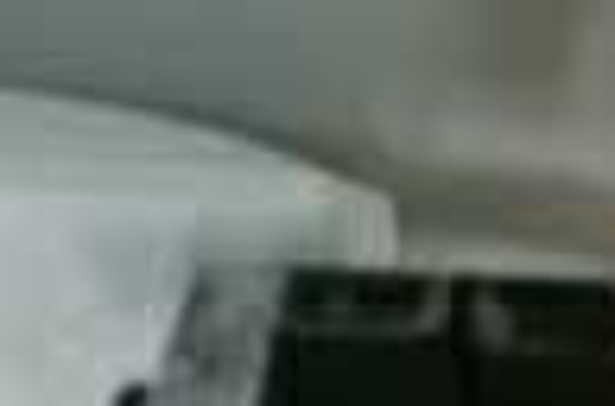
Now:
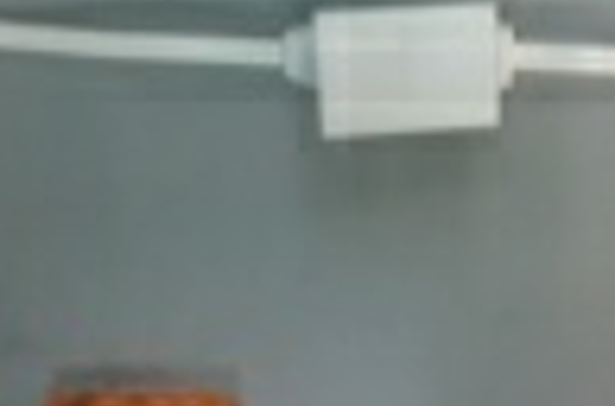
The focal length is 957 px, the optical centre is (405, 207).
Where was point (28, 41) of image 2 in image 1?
out of view
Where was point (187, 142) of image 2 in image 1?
out of view
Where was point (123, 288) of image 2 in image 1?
out of view
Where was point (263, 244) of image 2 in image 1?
out of view
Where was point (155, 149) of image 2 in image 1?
out of view
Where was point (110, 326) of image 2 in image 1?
out of view
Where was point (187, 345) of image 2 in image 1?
out of view
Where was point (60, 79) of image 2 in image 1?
out of view
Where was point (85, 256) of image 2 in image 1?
out of view
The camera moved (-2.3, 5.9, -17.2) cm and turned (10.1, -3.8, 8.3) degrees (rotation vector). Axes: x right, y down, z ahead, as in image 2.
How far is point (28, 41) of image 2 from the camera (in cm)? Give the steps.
Same point in image 1: out of view, so can't triangulate
Depth ≈ 25.3 cm
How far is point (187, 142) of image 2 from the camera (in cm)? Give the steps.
Same point in image 1: out of view, so can't triangulate
Depth ≈ 26.8 cm
